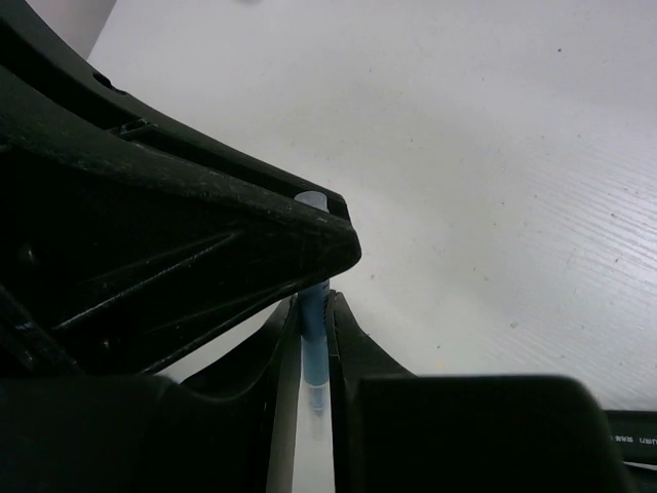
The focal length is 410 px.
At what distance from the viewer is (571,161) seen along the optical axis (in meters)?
0.261

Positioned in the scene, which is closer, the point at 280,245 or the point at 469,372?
the point at 280,245

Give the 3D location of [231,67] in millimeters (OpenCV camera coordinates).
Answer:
(-106, -195, 431)

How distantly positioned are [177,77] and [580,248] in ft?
1.476

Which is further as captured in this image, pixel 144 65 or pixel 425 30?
pixel 144 65

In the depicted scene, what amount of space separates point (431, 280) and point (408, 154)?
101mm

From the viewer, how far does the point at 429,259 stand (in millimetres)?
294

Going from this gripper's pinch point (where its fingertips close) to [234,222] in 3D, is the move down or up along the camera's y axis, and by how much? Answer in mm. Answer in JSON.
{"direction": "up", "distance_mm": 26}

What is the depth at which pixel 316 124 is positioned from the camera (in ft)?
1.194

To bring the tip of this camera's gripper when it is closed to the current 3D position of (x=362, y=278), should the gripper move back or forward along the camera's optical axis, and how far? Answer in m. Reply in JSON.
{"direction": "forward", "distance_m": 0.168}

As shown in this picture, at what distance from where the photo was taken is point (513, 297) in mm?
264

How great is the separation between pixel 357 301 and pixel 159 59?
402 mm

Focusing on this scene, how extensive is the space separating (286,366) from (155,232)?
45 millimetres

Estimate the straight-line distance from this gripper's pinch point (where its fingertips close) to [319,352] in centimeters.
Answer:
2.0

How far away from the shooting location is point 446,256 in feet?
0.950

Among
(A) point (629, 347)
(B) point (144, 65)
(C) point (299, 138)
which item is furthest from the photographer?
(B) point (144, 65)

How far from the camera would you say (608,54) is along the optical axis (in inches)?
10.28

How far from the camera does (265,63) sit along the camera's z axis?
0.408 meters

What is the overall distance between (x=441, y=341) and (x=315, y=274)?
189 mm

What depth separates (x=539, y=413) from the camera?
0.031 meters

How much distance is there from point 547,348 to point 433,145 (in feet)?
0.533

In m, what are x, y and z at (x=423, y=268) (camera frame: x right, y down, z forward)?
(0.068, 0.014, 0.296)

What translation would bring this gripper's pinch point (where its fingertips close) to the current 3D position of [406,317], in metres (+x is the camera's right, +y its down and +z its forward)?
(0.060, 0.030, 0.146)

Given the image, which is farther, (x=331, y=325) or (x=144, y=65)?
(x=144, y=65)

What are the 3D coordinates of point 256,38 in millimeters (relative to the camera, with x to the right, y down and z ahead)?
(-78, -220, 420)

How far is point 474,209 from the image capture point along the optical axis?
0.285m

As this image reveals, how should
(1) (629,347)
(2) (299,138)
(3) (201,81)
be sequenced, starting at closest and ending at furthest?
(1) (629,347) → (2) (299,138) → (3) (201,81)
